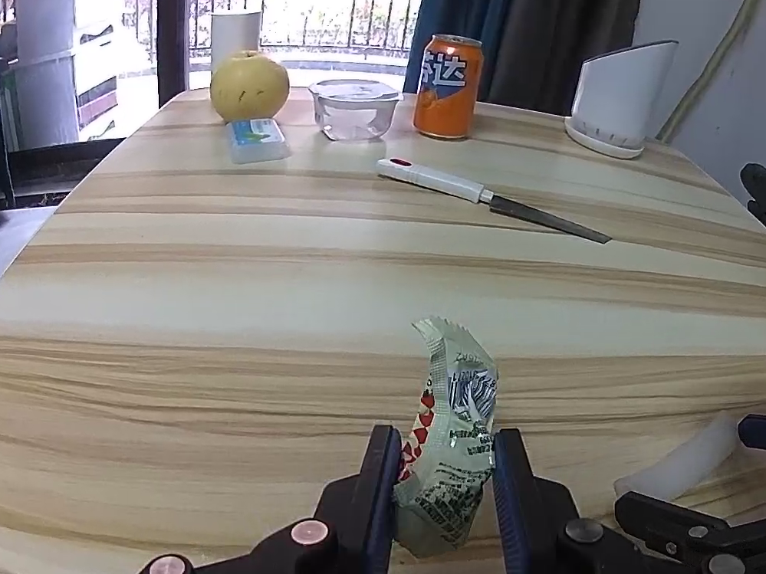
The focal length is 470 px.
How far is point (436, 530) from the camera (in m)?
0.103
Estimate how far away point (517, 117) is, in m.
0.604
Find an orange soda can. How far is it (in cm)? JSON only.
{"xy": [452, 62], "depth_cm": 42.2}
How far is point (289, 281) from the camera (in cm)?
26.4
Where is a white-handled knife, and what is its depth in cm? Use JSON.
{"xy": [396, 169], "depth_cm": 37.7}
